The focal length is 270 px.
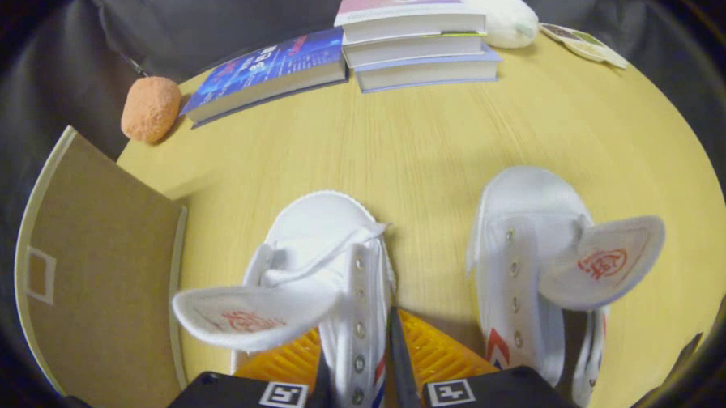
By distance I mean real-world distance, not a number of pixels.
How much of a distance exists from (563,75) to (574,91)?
4.7 cm

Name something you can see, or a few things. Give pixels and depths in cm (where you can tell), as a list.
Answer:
- blue book [263,70]: 31.8 cm
- pale yellow wood-grain table [425,139]: 23.5 cm
- white canvas high-top shoe [328,269]
- orange sponge-like ball [150,108]
- storage box [101,277]

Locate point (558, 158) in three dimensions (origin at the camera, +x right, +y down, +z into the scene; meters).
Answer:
(0.181, -0.051, 0.196)

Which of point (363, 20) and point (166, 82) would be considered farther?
point (166, 82)

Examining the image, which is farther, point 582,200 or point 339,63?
point 339,63

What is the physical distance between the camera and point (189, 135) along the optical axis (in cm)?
34.1

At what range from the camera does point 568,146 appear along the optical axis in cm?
19.9

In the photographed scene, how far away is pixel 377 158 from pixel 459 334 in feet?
0.581

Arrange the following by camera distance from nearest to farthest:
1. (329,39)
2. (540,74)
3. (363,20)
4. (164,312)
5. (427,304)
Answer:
(427,304) → (164,312) → (363,20) → (540,74) → (329,39)

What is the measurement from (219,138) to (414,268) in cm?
30.4

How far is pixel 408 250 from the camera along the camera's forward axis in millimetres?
185

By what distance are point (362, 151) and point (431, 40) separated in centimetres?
16.9

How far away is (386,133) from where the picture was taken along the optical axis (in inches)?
9.79

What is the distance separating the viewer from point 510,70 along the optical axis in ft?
0.896

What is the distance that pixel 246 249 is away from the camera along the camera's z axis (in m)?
0.213

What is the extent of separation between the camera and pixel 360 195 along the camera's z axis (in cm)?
21.7

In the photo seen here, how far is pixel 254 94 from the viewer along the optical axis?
1.036 ft

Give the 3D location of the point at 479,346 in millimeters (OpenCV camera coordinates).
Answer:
(75, 105, 137)
